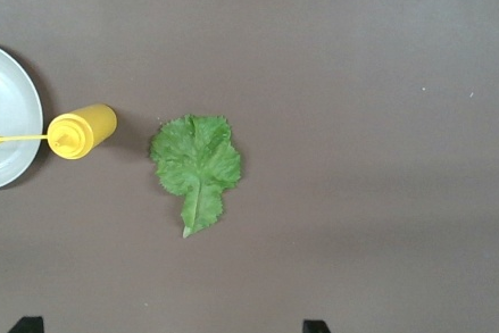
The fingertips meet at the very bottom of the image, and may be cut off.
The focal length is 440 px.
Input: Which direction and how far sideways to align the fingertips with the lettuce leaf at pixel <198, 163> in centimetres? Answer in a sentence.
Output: I need to move sideways to line up with the lettuce leaf at pixel <198, 163>, and the move is 0.4 cm to the right.
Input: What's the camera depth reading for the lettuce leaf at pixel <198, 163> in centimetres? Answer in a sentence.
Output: The depth of the lettuce leaf at pixel <198, 163> is 58.2 cm.
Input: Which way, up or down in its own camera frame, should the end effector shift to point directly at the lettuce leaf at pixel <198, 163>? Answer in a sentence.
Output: In image space, the end effector points at the lettuce leaf at pixel <198, 163> after moving up.
